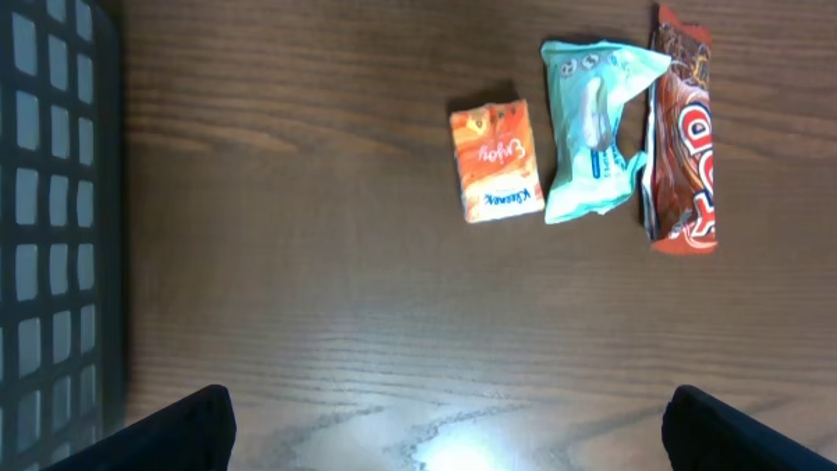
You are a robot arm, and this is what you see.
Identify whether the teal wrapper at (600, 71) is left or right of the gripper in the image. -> Right.
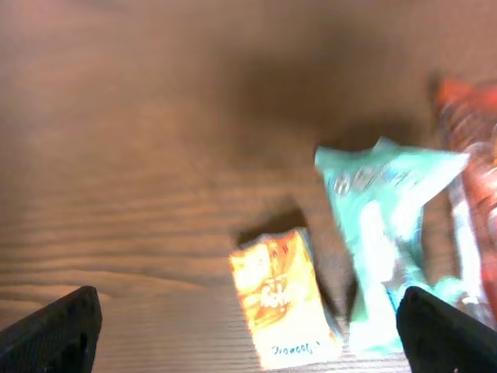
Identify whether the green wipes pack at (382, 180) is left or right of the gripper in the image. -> Right.
